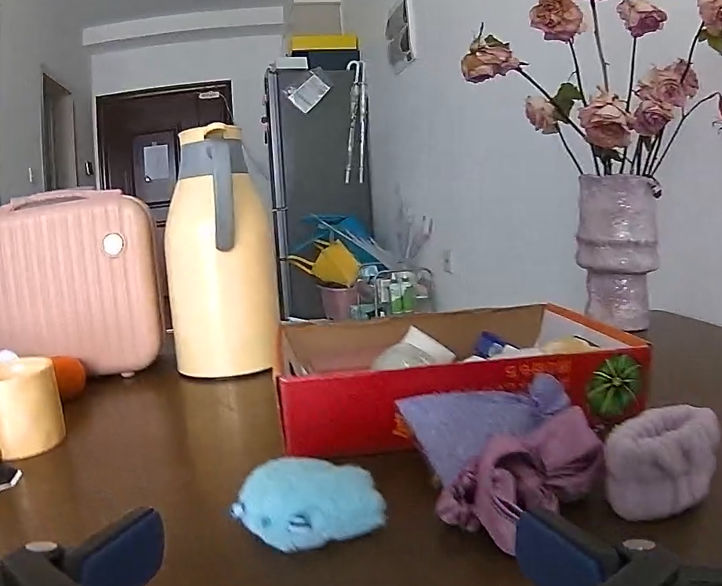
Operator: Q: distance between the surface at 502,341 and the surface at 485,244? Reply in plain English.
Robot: The distance from the surface at 502,341 to the surface at 485,244 is 1.29 metres.
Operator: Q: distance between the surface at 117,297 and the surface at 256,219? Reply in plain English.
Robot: The distance from the surface at 117,297 to the surface at 256,219 is 0.20 metres.
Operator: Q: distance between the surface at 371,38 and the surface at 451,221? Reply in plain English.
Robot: The distance from the surface at 371,38 to the surface at 451,221 is 1.51 metres.
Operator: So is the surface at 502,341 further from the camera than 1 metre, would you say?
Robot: no
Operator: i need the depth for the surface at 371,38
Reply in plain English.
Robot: The z-distance from the camera to the surface at 371,38 is 3.10 metres.
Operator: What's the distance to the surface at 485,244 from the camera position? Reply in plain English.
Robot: The surface at 485,244 has a depth from the camera of 1.92 metres.
